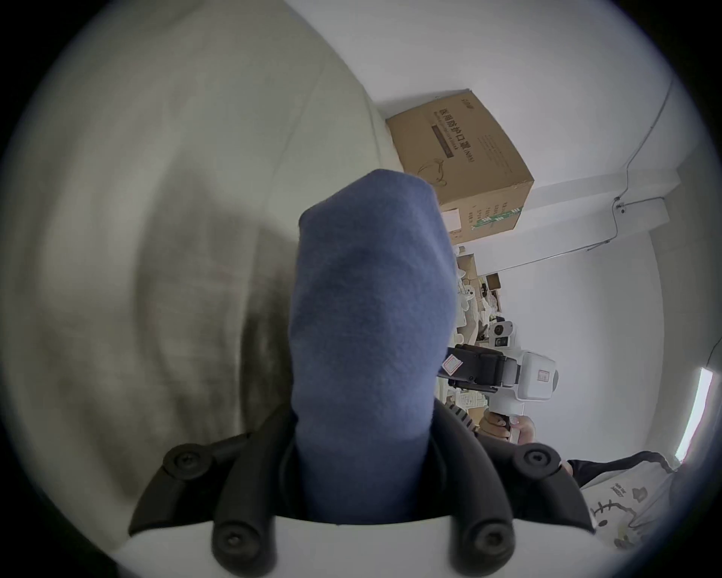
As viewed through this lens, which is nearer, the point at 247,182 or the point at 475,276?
the point at 247,182

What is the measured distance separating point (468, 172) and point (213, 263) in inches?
35.13

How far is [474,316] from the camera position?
1.11 metres

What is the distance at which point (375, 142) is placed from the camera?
434mm

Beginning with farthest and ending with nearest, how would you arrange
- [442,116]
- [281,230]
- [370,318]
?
[442,116]
[281,230]
[370,318]

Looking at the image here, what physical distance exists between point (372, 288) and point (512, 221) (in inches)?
48.24

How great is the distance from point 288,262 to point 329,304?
0.229ft

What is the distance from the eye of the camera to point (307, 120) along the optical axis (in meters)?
0.17

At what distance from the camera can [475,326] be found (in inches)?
41.76

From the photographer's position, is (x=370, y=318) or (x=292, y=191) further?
(x=292, y=191)

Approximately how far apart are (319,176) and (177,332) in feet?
0.54

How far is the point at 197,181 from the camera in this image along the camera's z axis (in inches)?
2.84

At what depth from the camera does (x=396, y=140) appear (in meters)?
0.84

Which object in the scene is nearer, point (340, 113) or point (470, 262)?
point (340, 113)

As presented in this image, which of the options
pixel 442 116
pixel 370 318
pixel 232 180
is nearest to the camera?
pixel 370 318

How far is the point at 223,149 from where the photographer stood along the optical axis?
86mm

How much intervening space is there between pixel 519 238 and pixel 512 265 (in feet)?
1.37

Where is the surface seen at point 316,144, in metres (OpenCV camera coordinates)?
(-0.044, -0.146, 0.179)

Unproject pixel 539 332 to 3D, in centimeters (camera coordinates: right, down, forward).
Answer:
(251.8, 60.5, 229.5)

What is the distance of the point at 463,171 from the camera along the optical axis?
695 millimetres

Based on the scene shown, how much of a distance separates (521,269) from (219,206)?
11.191 ft

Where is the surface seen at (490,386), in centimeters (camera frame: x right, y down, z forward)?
(15.8, 11.8, 21.4)

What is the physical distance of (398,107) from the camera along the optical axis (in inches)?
31.81
